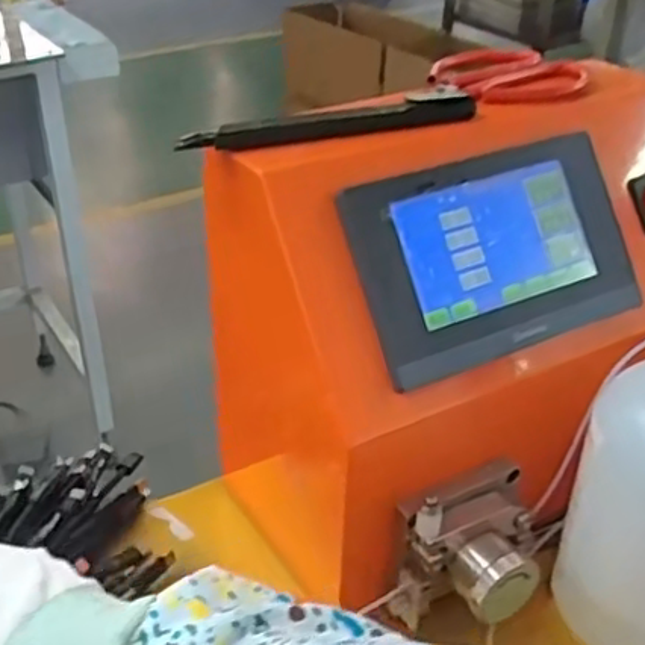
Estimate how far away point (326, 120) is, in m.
0.359
